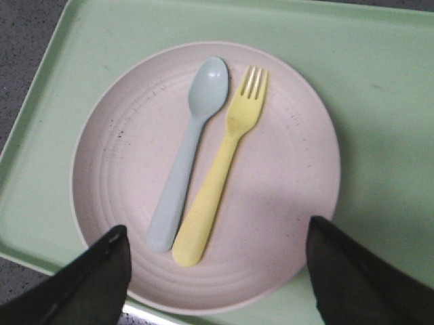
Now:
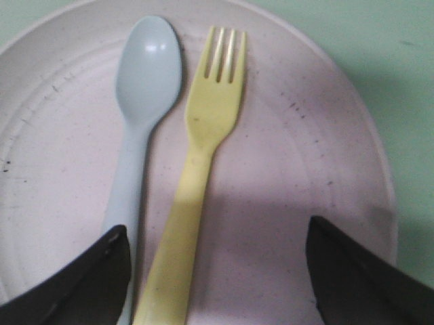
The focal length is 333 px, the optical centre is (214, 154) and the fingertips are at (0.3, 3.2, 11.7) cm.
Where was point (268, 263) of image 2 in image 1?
[264, 210]
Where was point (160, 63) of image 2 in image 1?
[215, 84]
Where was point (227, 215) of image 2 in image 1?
[243, 177]
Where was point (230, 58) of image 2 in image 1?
[257, 85]
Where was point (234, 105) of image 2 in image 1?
[256, 113]
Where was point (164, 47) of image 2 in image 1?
[219, 75]
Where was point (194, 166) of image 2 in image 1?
[226, 144]
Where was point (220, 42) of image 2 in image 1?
[252, 75]
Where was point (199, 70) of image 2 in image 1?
[238, 90]
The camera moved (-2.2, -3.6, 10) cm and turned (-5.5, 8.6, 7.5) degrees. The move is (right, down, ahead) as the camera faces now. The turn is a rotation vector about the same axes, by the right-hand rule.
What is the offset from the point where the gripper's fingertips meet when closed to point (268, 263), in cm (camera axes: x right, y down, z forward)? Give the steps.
Match in image 1: (264, 210)
Lens distortion: small
With the camera's turn undone = (264, 210) rotated by (5.5, -8.6, -7.5) degrees = (218, 174)
Disparity in y = 174 - 263 = -89 px
Pixels from centre = 174 - 154 = 20 px
Depth = (focal length · move down - pixels from centre · move ahead) / disparity = (333 · (-3.6) - 20 · 10) / (-89) = (-1198.8 - 200) / (-89) = -1398.8 / (-89) = 15.7 cm
Right of the camera = (x - centre x) · depth / focal length = (268 - 214) · 15.7 / 333 = 2.5 cm
Down from the camera = (y - centre y) · depth / focal length = (263 - 154) · 15.7 / 333 = 5.1 cm
Offset = (right, down, depth) - fingertips = (2.5, 5.1, 15.7) - (0.3, 3.2, 11.7) = (2.2, 1.9, 4.0) cm
Between the fingers? no
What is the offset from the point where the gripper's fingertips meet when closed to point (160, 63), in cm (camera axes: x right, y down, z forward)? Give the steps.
Match in image 1: (215, 84)
Lens distortion: small, but there's too little parallax to triangulate reliably
Estimated depth ≈ 15.8 cm
Right of the camera = (x - centre x) · depth / focal length = (160 - 214) · 15.8 / 333 = -2.6 cm
Down from the camera = (y - centre y) · depth / focal length = (63 - 154) · 15.8 / 333 = -4.3 cm
Offset = (right, down, depth) - fingertips = (-2.6, -4.3, 15.8) - (0.3, 3.2, 11.7) = (-2.9, -7.5, 4.1) cm
Between the fingers? no
